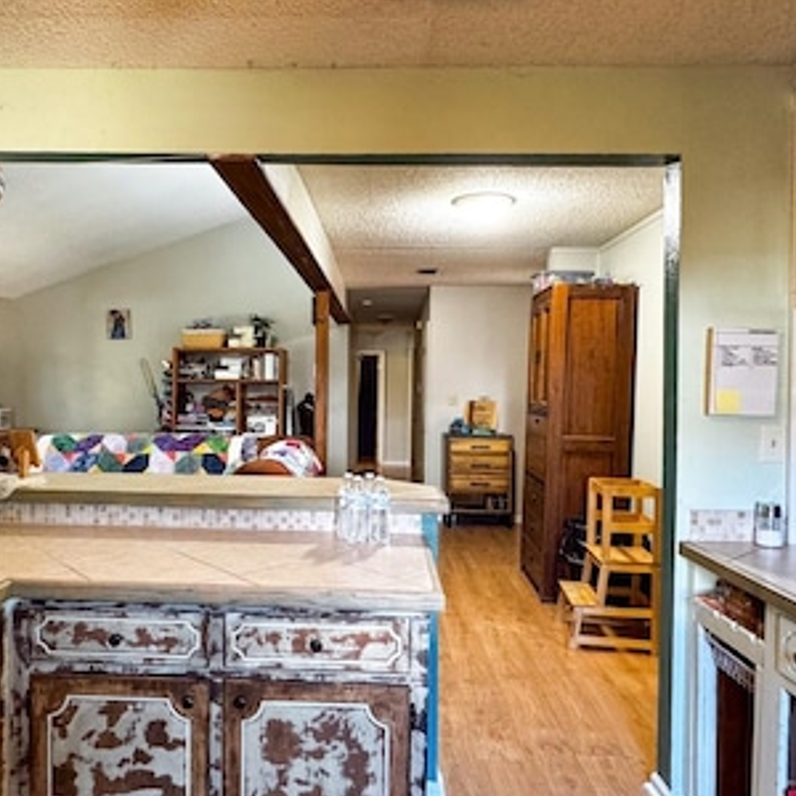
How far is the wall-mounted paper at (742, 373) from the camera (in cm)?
210.2
